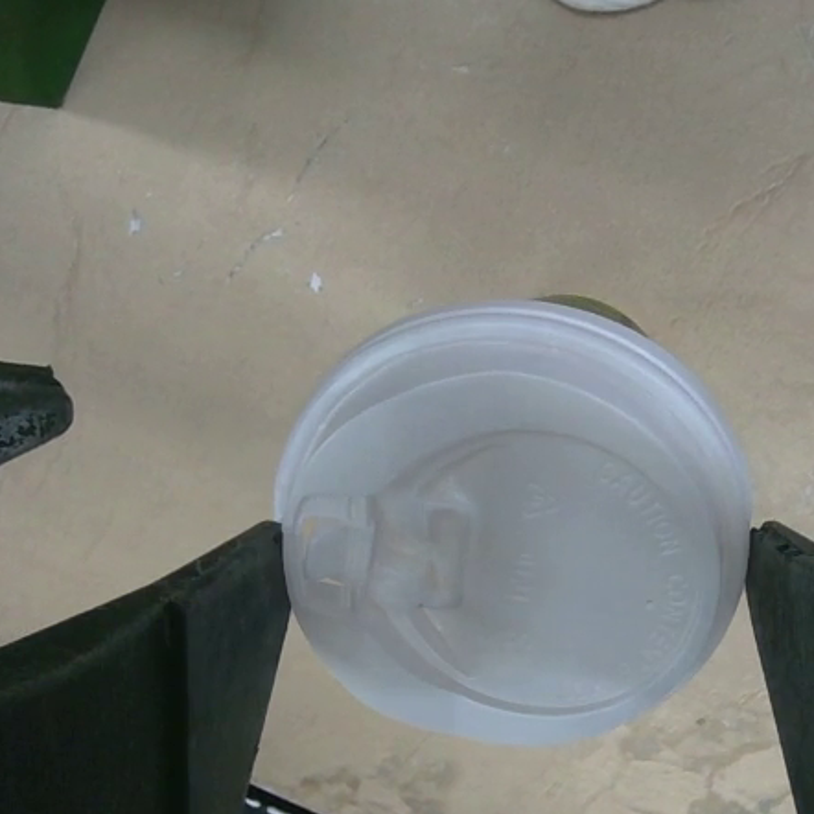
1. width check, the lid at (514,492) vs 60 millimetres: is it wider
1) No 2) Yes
2
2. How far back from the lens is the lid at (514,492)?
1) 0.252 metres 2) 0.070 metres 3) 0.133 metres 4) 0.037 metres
3
